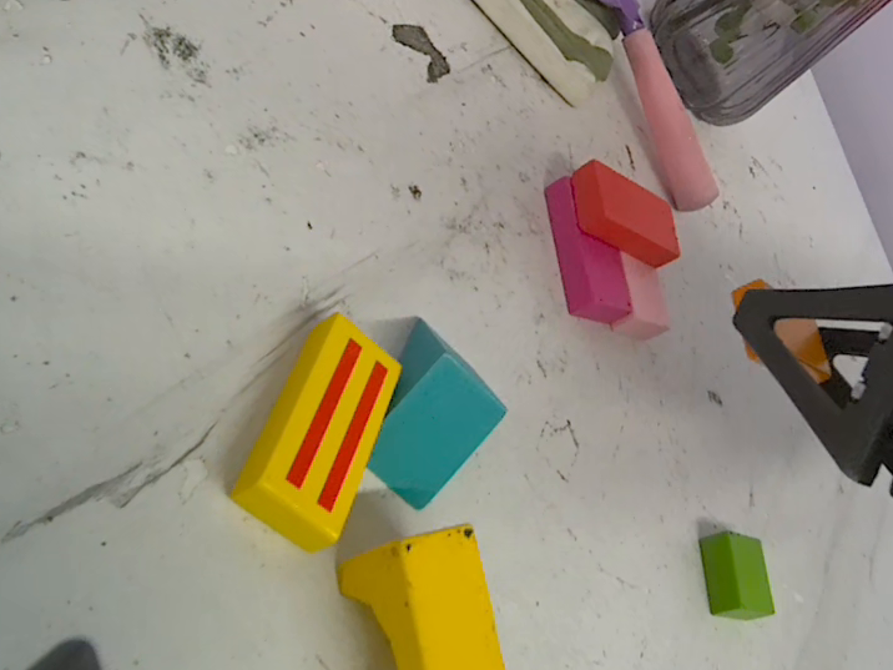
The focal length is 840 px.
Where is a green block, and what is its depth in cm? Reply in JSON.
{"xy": [730, 554], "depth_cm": 36.4}
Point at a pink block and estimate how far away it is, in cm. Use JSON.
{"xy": [589, 263], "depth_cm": 37.4}
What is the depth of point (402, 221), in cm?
31.6
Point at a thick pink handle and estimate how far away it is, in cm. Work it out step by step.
Position in the image: (680, 159)
Opposite edges: (628, 35), (700, 208)
Apparent size = √((700 − 628)² + (208 − 35)²) = 187 px
Physical size ≈ 10.2 cm
Depth = focal length × physical size / apparent size = 840 × 10.2 / 187 = 45.8 cm
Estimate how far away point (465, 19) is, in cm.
40.9
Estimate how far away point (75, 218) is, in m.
0.224
